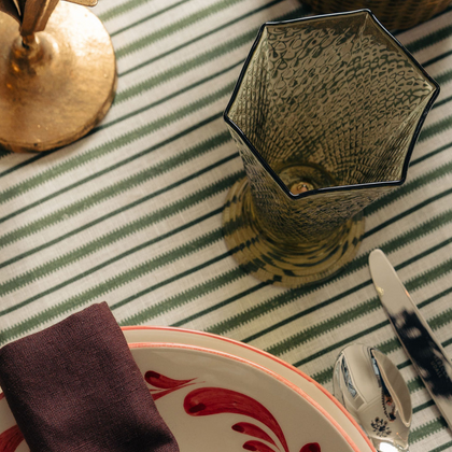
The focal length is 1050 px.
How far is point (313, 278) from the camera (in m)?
0.581
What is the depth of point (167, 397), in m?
0.507
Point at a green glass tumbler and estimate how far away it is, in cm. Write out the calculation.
Pixel: (319, 140)
Edge pixels: (269, 280), (364, 9)
Apparent span = sqrt((364 - 269)**2 + (280 - 9)**2) = 287 px
Actual span ~ 14.8 cm
Distance from the camera = focal length * actual span / apparent span = 1050 * 14.8 / 287 = 54.1 cm
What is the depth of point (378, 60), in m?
0.523
